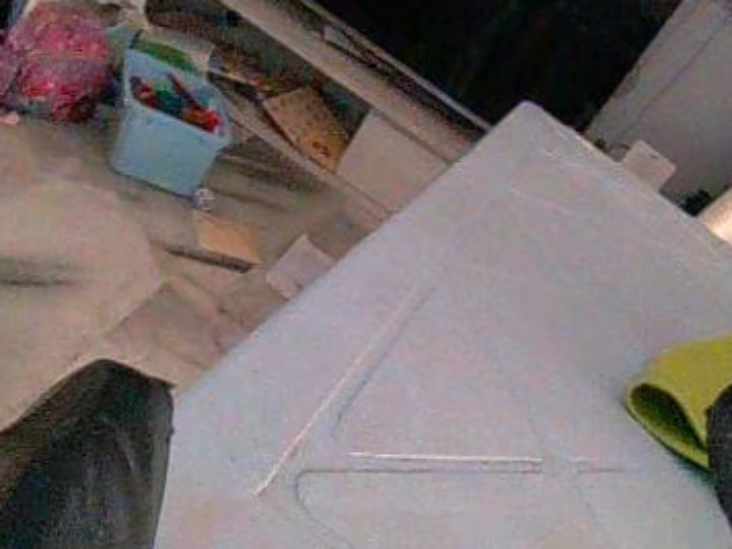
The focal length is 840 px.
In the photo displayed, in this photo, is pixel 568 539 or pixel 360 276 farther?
pixel 360 276

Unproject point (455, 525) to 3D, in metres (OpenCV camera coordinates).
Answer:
(0.021, 0.059, 0.191)

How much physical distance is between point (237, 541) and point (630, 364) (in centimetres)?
23.9

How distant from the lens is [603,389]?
30.9 centimetres

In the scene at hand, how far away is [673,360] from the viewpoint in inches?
13.17

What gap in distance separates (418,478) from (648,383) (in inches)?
6.02

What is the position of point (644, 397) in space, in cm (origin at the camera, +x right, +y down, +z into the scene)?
(10.6, 4.7, 31.3)

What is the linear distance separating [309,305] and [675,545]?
130mm

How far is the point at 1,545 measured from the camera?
64 mm

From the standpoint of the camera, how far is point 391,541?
17.4cm

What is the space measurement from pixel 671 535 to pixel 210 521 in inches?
6.14

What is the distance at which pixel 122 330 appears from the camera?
138.0 cm

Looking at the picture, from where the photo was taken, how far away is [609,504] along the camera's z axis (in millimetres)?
239

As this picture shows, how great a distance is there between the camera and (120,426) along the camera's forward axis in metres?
0.084

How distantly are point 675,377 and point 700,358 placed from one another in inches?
0.97

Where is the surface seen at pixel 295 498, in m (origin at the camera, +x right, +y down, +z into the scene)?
(-0.015, 0.046, 0.169)

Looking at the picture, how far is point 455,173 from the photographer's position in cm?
44.4

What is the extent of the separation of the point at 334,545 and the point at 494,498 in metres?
0.059

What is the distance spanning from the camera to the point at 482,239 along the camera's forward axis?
0.380 m
